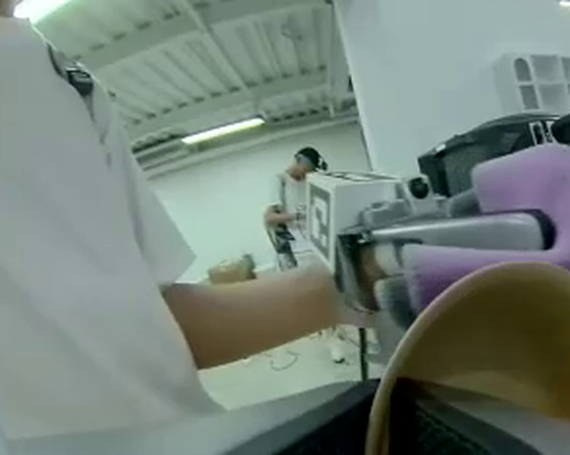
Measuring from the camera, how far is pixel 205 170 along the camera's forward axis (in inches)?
218.97

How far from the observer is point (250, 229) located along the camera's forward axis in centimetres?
550.7

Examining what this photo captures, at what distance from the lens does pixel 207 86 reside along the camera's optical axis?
3891 mm

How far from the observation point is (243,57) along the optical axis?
328.9 centimetres

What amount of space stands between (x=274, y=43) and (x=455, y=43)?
192.5 cm

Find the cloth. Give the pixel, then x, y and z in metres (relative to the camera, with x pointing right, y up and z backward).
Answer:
[553,204], at (0.110, 0.011, -0.089)

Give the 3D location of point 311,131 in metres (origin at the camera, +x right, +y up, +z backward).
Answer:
(0.425, 1.742, -5.342)

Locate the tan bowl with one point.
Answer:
(524, 332)

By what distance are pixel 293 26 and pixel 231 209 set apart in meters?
3.396

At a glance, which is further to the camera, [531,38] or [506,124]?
[531,38]

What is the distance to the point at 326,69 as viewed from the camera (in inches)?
143.21

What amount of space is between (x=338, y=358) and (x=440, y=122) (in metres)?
2.435

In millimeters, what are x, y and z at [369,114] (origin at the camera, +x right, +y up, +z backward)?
(500, 721, -1750)

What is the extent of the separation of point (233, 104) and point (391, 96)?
3018 mm

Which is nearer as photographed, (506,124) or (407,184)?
(407,184)

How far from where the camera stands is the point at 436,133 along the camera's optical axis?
2.393 m

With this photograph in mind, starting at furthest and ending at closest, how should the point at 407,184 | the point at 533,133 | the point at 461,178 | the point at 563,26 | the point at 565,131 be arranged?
the point at 563,26 → the point at 461,178 → the point at 533,133 → the point at 565,131 → the point at 407,184

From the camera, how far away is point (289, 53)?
3346mm

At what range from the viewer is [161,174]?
222.73 inches
